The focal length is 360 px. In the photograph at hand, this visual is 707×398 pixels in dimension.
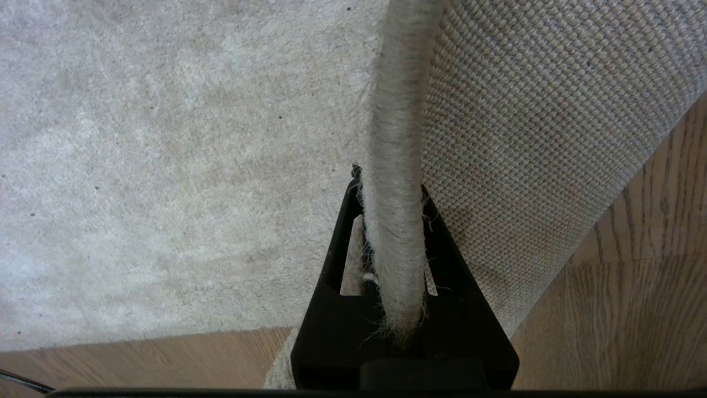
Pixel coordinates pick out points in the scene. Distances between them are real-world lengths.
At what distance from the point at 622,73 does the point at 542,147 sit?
55mm

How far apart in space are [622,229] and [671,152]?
72 mm

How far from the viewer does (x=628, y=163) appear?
0.243 m

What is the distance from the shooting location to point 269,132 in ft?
0.942

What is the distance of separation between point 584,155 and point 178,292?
422 millimetres

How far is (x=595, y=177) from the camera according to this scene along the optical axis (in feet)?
0.787

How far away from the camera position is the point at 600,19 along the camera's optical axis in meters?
0.182

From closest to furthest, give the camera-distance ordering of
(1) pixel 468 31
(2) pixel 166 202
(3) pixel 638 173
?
(1) pixel 468 31
(3) pixel 638 173
(2) pixel 166 202

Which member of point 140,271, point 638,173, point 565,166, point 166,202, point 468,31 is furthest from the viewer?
point 140,271

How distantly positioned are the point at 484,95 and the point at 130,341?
544mm

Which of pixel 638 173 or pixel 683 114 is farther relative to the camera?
pixel 638 173

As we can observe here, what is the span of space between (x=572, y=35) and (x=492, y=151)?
0.230 feet

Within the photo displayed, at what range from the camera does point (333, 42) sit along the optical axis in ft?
0.799

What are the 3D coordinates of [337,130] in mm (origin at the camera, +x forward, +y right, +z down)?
(280, -14, -57)

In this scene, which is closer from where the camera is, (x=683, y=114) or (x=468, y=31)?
(x=468, y=31)

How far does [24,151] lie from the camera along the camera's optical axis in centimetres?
32.8

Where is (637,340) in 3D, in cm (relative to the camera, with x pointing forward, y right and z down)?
(37.6, 30.1, 14.6)

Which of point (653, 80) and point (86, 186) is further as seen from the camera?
point (86, 186)

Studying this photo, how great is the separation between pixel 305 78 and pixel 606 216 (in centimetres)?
26.5

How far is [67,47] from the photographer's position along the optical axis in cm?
26.6

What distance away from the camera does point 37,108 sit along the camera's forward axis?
0.299 meters

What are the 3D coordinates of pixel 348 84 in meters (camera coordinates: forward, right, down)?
(0.259, -0.005, -0.086)

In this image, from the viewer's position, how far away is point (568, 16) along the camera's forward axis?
7.10 inches
